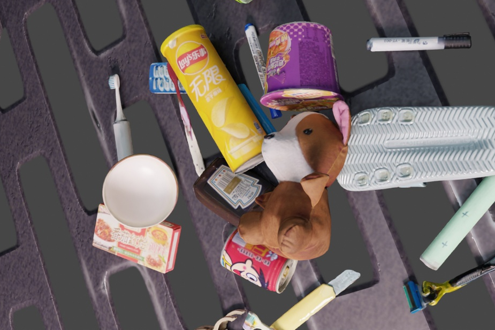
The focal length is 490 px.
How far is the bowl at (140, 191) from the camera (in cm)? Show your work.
Edges: (102, 191), (178, 191)
Actual size ≈ 12.0 cm
Size in pixels = 178 - 102 = 76 px
Depth = focal length * actual size / size in pixels = 490 * 12.0 / 76 = 77.4 cm
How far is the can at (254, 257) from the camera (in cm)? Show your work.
Edges: (224, 245), (290, 280)
Actual size ≈ 10.6 cm
Size in pixels = sqrt((290 - 224)^2 + (280 - 245)^2) = 75 px
Depth = focal length * actual size / size in pixels = 490 * 10.6 / 75 = 69.3 cm
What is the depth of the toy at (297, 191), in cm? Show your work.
Edges: (339, 100), (308, 259)
Actual size ≈ 20.2 cm
Size in pixels = sqrt((339 - 308)^2 + (259 - 100)^2) = 162 px
Depth = focal length * actual size / size in pixels = 490 * 20.2 / 162 = 61.1 cm
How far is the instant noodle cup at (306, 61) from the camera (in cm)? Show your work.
Edges: (301, 21), (301, 111)
Actual size ≈ 12.0 cm
Size in pixels = 111 - 21 = 90 px
Depth = focal length * actual size / size in pixels = 490 * 12.0 / 90 = 65.3 cm
